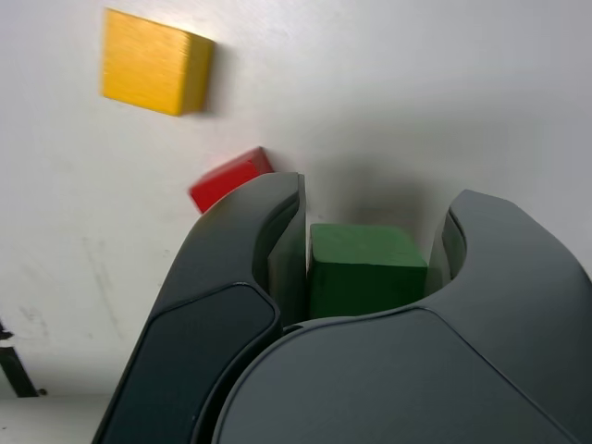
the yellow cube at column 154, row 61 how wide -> Approx. 3.9 cm.
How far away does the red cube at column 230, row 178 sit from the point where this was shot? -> Approx. 19.8 cm.
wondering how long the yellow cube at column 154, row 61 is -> Approx. 5.8 cm.
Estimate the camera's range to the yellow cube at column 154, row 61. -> Approx. 17.0 cm.
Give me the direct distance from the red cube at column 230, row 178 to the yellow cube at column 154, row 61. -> Approx. 6.7 cm.
